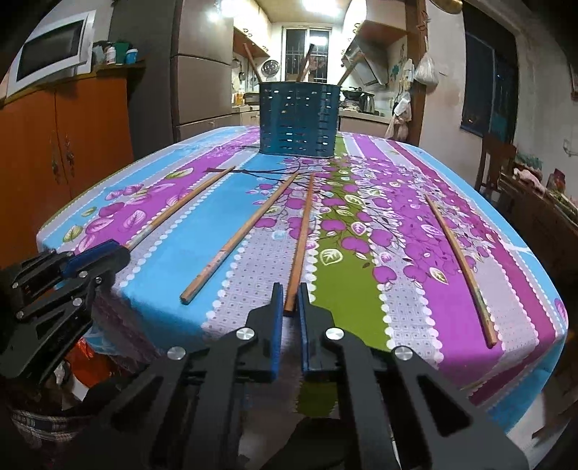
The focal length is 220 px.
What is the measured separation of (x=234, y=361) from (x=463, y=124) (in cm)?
196.1

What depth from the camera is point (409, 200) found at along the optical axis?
10.33 inches

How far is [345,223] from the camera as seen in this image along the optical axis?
20.5 centimetres

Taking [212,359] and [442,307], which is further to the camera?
[442,307]

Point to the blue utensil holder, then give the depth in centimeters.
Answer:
(299, 119), 35.3 centimeters

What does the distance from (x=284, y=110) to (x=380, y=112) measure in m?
2.384

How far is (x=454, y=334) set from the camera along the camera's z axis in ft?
0.341

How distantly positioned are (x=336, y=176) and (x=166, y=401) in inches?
12.62

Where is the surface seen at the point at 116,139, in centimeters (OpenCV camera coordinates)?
(-78.5, -44.9, 69.4)

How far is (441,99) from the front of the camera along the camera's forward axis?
1076mm

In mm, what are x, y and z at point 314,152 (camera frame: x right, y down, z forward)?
(43, -159, 385)

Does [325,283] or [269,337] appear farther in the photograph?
[325,283]

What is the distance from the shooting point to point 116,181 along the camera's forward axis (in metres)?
0.315

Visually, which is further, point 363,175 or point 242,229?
point 363,175

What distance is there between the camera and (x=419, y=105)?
3.823 feet

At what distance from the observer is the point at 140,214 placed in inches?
8.38

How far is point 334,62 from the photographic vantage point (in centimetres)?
266.4

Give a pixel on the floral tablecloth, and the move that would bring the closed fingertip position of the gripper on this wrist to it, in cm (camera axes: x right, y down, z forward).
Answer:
(340, 268), offset (3.4, -1.6, 2.7)

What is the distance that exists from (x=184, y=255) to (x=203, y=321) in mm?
67
